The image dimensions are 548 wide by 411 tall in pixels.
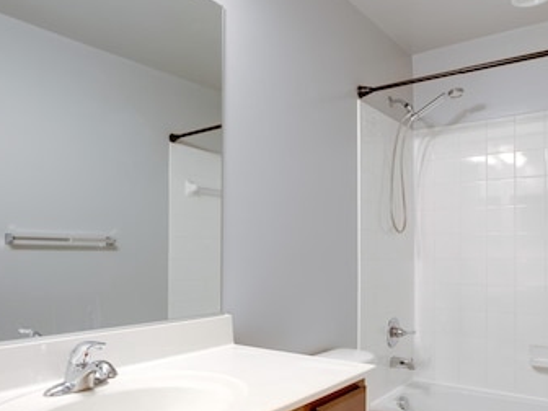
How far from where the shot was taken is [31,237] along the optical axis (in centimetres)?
111

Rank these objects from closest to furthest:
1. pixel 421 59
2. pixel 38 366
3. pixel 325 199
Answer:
pixel 38 366 → pixel 325 199 → pixel 421 59

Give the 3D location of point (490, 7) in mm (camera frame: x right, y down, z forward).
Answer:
(1069, -968, 2454)

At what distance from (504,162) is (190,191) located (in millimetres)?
1954

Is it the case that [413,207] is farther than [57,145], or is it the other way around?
[413,207]

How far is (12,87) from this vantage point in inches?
43.9

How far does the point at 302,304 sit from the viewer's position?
185 centimetres

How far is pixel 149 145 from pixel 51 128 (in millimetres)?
310

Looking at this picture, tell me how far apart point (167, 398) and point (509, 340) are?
2165 mm

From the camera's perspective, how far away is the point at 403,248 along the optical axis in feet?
8.92

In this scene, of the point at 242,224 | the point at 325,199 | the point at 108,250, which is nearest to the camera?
the point at 108,250

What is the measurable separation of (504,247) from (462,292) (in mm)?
344

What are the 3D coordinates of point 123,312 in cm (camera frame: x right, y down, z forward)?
(-41, 29, 125)

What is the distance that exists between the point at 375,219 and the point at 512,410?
4.08 ft

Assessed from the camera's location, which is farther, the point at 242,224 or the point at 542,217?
the point at 542,217

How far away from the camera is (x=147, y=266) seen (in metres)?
1.35

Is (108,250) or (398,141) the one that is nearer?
(108,250)

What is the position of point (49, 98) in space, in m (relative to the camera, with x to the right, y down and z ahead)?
(-0.56, -0.26, 1.19)

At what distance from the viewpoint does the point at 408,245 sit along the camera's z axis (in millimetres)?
2785

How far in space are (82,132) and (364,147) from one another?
1470 millimetres

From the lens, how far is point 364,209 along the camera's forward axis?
234 cm

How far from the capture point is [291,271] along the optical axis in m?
1.81

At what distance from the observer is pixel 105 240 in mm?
1275
